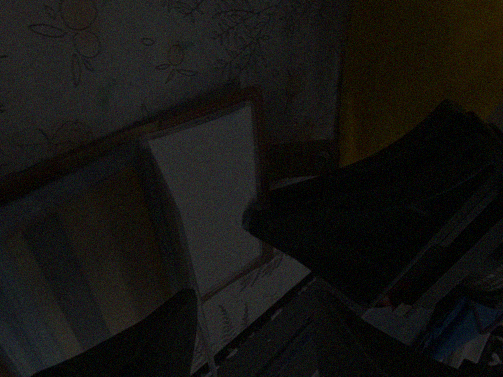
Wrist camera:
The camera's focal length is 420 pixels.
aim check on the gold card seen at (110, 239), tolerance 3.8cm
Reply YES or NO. NO.
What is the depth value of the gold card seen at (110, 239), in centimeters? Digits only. 16.9
